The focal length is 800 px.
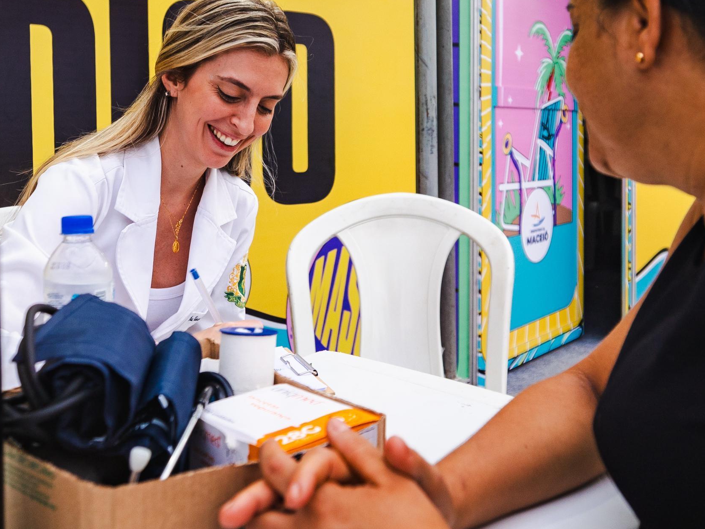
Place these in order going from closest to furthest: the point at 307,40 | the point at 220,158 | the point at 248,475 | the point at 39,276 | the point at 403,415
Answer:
1. the point at 248,475
2. the point at 403,415
3. the point at 39,276
4. the point at 220,158
5. the point at 307,40

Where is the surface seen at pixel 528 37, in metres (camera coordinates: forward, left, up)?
(4.22, -0.96, 1.24)

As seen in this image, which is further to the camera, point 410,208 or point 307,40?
point 307,40

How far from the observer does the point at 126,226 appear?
6.62 feet

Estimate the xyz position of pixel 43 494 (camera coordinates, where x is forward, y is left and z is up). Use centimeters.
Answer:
(80, 29, -21)

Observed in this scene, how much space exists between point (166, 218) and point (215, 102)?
1.19 feet

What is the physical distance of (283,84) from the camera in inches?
82.9

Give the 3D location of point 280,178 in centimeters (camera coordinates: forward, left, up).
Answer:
(309, 28, 34)

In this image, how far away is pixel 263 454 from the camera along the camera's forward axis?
31.2 inches

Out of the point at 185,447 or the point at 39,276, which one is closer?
the point at 185,447

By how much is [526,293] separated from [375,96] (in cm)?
155

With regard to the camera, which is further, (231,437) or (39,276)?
(39,276)

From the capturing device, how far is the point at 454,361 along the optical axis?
2.68 metres

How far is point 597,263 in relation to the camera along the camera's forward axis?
5343 millimetres

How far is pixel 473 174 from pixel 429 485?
306 centimetres

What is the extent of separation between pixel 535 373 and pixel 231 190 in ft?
8.49

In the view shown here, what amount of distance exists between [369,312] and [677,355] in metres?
1.60

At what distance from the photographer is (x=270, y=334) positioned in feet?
3.77

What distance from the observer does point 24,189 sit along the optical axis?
6.59 ft

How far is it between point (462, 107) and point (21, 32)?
6.74 feet

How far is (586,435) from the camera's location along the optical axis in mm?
1045

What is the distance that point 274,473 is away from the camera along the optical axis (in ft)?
2.58

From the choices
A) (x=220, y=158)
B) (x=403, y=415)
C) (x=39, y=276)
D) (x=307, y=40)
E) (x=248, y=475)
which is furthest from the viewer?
(x=307, y=40)
